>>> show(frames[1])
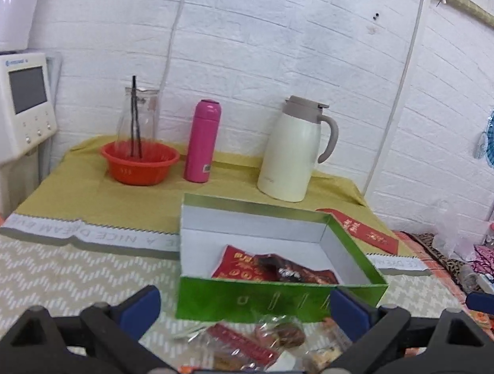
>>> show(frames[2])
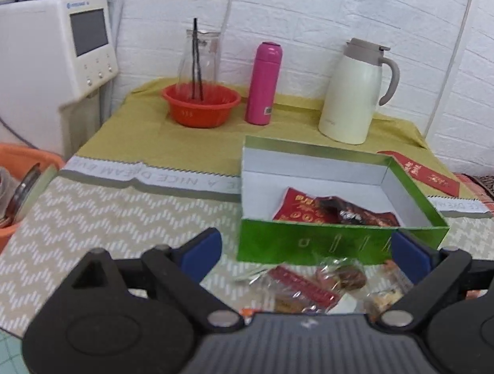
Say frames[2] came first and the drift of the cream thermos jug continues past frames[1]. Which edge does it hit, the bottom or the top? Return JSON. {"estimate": "the bottom"}
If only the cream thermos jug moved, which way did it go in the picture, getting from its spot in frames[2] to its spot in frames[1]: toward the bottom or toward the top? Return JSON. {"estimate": "toward the bottom"}
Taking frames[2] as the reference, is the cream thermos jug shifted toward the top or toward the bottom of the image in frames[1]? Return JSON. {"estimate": "toward the bottom"}
